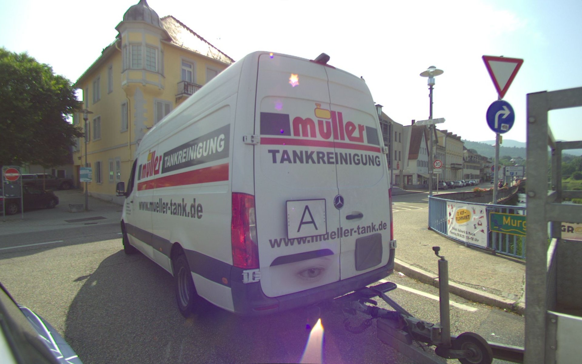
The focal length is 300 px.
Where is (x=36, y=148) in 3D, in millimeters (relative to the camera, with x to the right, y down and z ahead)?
(-15581, -1958, 18861)

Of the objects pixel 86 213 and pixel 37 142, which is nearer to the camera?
pixel 86 213

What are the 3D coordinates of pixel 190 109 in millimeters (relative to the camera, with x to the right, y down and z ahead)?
(-1087, -779, 3415)

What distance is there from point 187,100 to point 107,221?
510 inches

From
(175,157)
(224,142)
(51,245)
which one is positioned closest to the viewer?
(224,142)

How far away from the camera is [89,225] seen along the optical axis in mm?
12480

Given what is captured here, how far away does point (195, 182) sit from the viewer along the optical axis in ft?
9.98

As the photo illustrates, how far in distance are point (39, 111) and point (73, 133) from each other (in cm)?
236

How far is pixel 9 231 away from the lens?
11.7 metres

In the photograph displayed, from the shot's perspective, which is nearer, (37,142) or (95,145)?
(37,142)

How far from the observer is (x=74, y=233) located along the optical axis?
10.1 meters

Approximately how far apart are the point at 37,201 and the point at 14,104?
5.44 m

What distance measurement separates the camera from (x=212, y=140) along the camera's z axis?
2800 mm

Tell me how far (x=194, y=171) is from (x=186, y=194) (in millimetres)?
275

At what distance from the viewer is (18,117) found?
17285mm

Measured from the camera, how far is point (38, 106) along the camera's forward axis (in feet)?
61.7

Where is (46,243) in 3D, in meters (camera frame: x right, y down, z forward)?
(-6.52, 1.66, 8.22)

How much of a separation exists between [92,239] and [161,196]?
20.3 feet

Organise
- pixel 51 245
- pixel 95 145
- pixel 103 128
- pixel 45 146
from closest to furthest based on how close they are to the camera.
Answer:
pixel 51 245 → pixel 45 146 → pixel 103 128 → pixel 95 145

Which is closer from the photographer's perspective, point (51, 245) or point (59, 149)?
point (51, 245)

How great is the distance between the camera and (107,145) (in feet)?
75.2

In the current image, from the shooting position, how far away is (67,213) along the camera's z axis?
1649 cm

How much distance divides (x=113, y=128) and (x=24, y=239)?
47.2 ft
